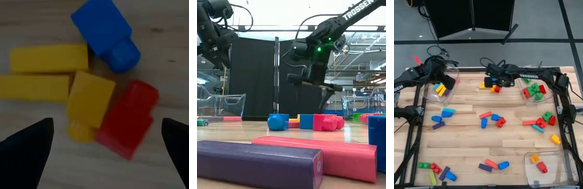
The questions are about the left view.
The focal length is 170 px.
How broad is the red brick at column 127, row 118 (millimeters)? Somewhere near 31mm.
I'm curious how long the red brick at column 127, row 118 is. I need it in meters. Maybe 0.06m.
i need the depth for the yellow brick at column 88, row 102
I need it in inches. Depth: 5in.
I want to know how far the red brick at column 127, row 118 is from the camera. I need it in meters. I'd say 0.13m.
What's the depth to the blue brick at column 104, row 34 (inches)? Roughly 5in from the viewpoint.
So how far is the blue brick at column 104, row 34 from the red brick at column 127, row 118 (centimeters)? About 6cm apart.
